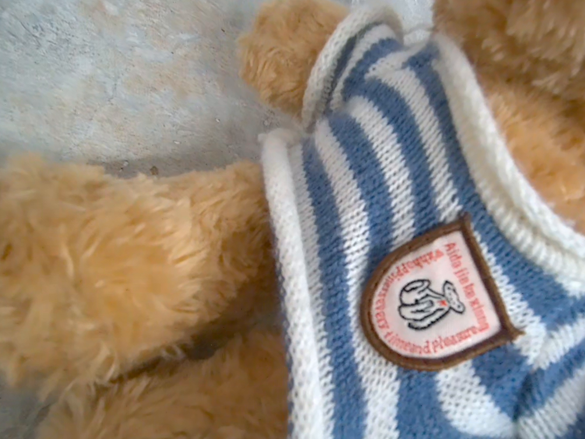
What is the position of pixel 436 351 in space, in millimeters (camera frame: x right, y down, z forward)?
(35, 30, 91)

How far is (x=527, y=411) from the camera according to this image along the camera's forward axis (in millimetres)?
97

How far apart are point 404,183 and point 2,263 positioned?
100mm

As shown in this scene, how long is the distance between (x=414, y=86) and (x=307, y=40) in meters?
0.05

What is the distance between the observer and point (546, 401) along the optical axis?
9.7cm

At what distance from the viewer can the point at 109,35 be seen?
0.603 ft

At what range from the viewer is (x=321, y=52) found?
5.66 inches

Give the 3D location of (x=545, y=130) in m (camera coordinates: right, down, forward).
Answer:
(0.068, -0.022, 0.107)

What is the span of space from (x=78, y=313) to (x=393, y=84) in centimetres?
10.3

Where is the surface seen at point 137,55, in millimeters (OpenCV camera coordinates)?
(-70, -68, 190)

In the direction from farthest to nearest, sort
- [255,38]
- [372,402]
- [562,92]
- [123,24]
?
[123,24], [255,38], [562,92], [372,402]

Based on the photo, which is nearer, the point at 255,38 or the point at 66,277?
the point at 66,277

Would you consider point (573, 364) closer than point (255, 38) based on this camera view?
Yes

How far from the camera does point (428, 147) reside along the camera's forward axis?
0.346 ft

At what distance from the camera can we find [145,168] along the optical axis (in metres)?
0.18

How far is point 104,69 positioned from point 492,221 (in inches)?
6.46

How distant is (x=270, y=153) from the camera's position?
4.56 inches

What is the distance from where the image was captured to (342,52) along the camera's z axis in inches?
5.56

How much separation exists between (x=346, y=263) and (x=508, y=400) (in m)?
0.06

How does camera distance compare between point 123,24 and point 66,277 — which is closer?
point 66,277

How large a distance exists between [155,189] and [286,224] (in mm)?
39

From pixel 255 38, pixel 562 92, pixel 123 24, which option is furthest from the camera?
pixel 123 24

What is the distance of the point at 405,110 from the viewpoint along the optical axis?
11.2 centimetres
